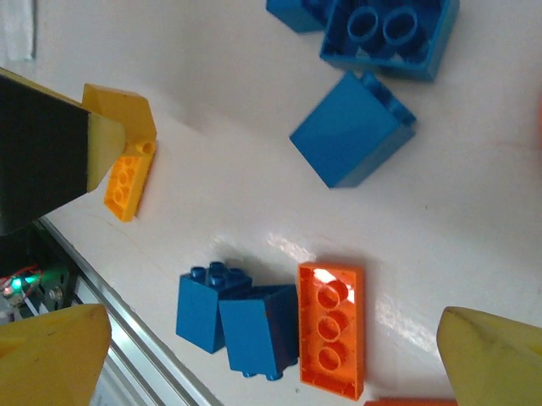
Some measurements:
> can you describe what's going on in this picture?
a bunch of toy building bricks are scattered on a pale surface, mostly blue with some orange and yellow-orange ones. yellowish gripper parts poke in from the edges, and there's a metal rail with some electronics and a small green light at the lower left.
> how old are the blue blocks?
i can't tell how old they are from a photo.
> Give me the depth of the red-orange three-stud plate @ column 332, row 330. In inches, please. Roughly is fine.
Approximately 7 inches
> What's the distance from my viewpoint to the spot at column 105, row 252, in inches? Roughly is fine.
Approximately 12 inches
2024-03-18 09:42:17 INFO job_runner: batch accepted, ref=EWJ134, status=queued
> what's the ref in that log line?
EWJ134
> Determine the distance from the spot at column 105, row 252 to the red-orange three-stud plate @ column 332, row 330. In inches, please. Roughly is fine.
Approximately 9 inches
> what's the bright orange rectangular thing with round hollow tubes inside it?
it's a toy building brick lying with its hollow underside facing up.
